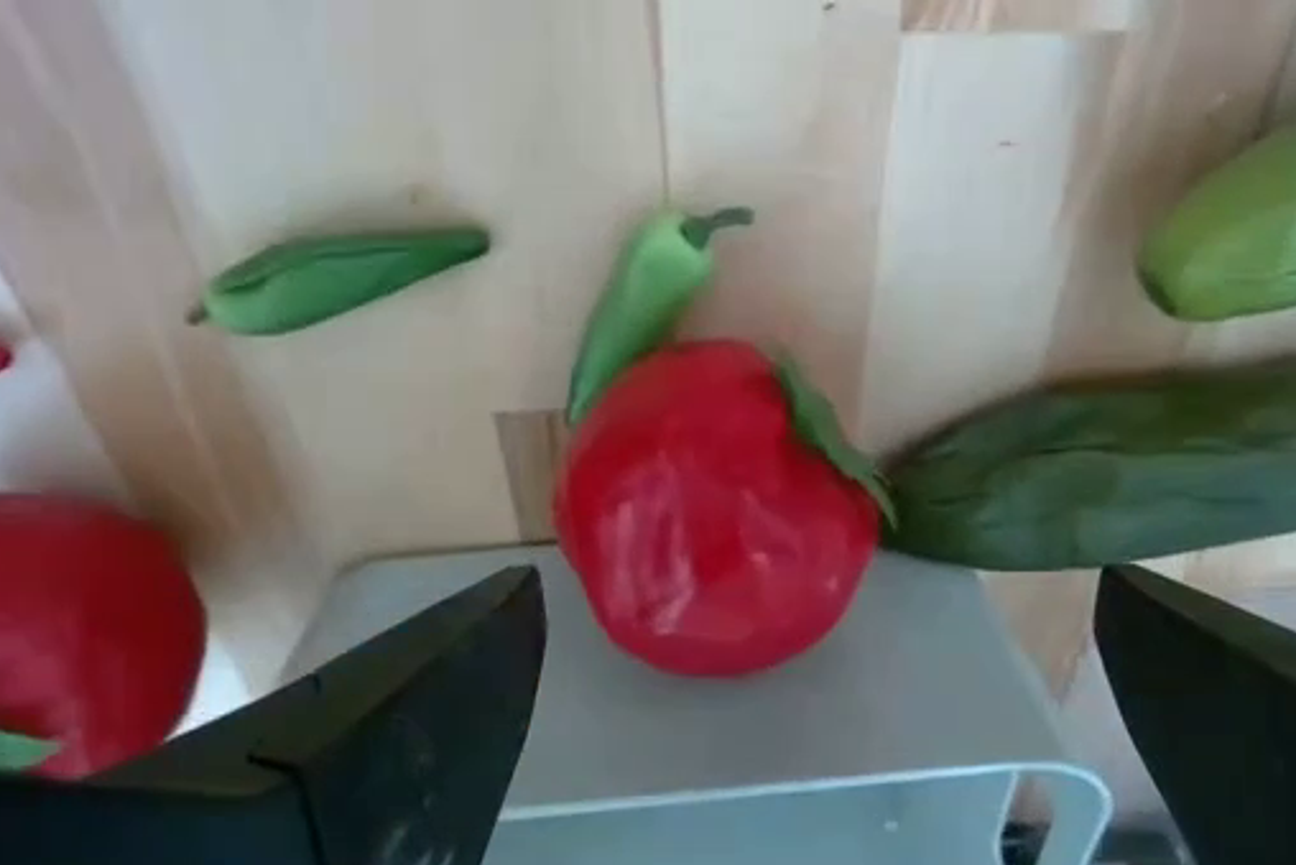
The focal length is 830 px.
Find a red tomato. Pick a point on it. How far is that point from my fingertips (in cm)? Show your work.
Where the fingertips would meet: at (827, 606), depth ≈ 10.9 cm
Red tomato: at (715, 524), depth ≈ 14.4 cm
Ahead = object depth - fingertip depth = 14.4 - 10.9 = 3.5 cm
Right of the fingertips ≈ -1.6 cm
Down from the fingertips ≈ -0.8 cm
Total distance = √(ahead² + right² + down²) = √(3.5² + (-1.6)² + (-0.8)²) = 3.9 cm
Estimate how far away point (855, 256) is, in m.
0.177
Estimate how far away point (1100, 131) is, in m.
0.165
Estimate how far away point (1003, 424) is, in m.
0.197
